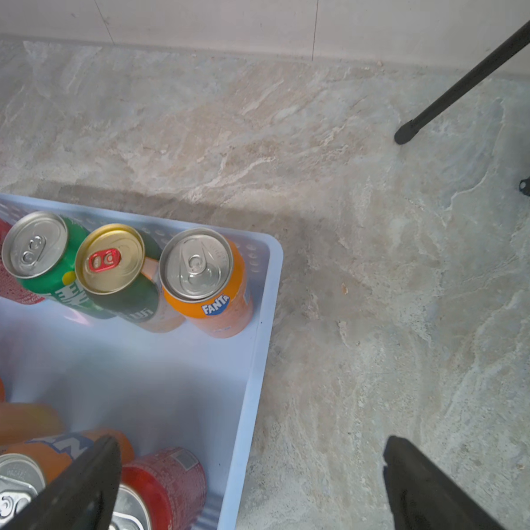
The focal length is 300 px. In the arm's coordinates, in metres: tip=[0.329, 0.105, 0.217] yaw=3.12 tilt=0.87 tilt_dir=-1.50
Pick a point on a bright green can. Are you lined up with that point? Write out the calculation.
Bright green can: pixel (43, 238)
Where the gripper would land if lowered straight down: (275, 427)
Offset right in the image ≈ -0.177 m
Offset up in the image ≈ 0.129 m
Image right, in the arm's axes = (cos(yaw), sin(yaw)) = (cos(3.12), sin(3.12)) = (-1.000, 0.022)
Image up, in the arm's axes = (-sin(yaw), cos(yaw)) = (-0.022, -1.000)
Move = offset right × image right + offset up × image up = -0.177 × (-1.000, 0.022) + 0.129 × (-0.022, -1.000) = (0.174, -0.133) m
New position = tip + move = (0.329, 0.105) + (0.174, -0.133) = (0.503, -0.028) m
Distance to move = √(0.174² + (-0.133)²) = 0.219 m
Lined up (within 0.02 m)? 0.219 ≥ 0.02, so no
